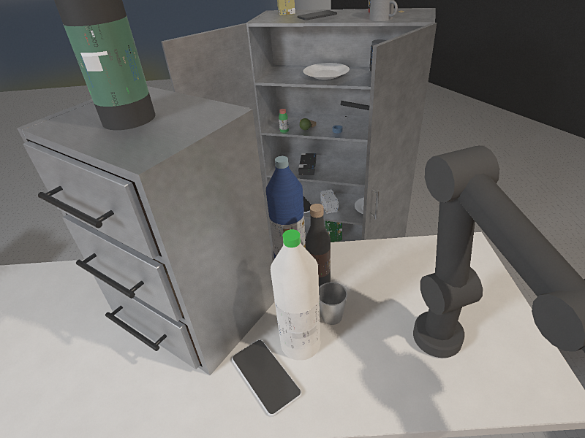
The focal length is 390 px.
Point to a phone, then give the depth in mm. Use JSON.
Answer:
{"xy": [266, 377], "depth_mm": 792}

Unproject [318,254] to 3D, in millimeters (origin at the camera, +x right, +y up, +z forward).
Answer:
(61, -83, 911)

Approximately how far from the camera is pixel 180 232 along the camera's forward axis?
0.613 metres

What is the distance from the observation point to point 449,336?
0.798 metres

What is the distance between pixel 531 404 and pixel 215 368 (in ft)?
2.018

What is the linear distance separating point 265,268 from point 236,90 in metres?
1.106

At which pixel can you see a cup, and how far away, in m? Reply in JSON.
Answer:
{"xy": [332, 297], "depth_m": 0.910}

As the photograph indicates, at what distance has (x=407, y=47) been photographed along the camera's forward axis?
1343 mm

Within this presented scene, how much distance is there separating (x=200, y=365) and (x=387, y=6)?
4.537 feet

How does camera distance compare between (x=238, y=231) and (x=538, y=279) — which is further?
(x=238, y=231)

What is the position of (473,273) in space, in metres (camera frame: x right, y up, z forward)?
(0.338, -0.102, 0.730)

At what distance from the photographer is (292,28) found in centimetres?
181.9

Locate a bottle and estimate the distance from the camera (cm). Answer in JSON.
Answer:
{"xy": [284, 204], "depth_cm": 90.7}

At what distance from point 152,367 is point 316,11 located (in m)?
1.569

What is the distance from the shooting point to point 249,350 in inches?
33.30

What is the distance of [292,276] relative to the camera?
68.2 centimetres

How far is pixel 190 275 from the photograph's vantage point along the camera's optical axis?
26.11 inches

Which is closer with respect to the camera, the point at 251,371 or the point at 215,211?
the point at 215,211

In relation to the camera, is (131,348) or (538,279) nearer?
(538,279)

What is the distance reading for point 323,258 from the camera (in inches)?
36.27
